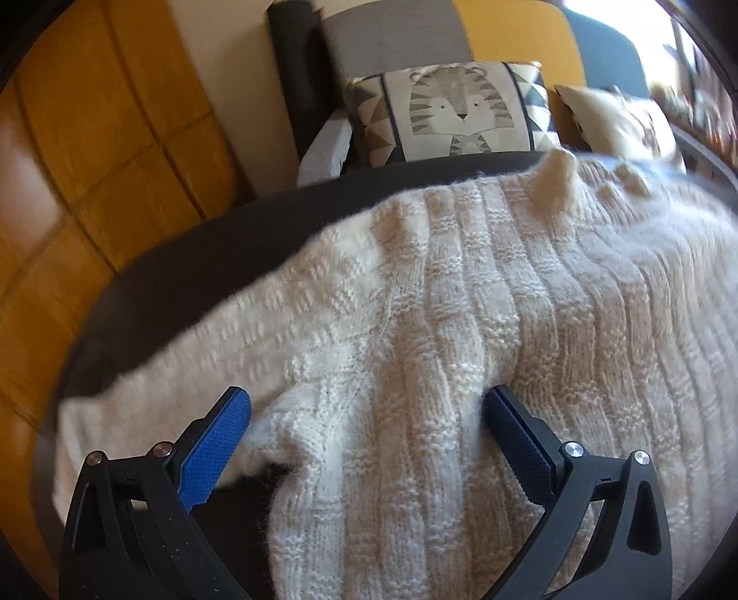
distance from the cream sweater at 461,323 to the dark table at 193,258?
Close to 0.312 meters.

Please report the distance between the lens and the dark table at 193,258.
Estimated at 0.294 meters.

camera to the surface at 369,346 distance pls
Roughly 0.131 meters.

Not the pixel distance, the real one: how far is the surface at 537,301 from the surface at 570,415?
approx 0.053 meters

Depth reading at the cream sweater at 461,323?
About 0.119 meters from the camera.

